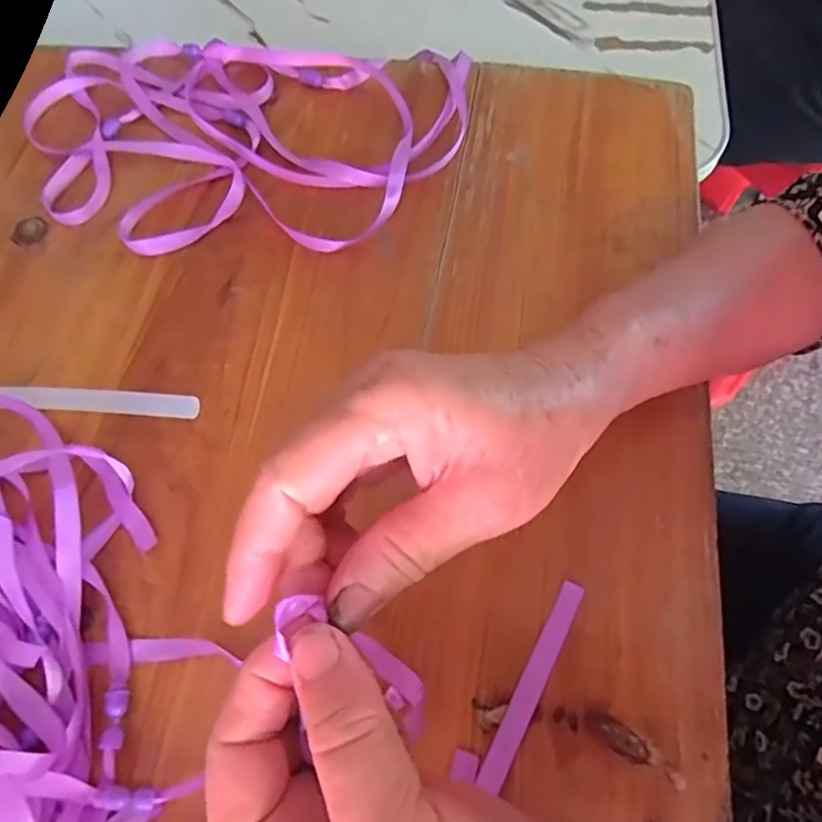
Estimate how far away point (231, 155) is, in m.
0.38
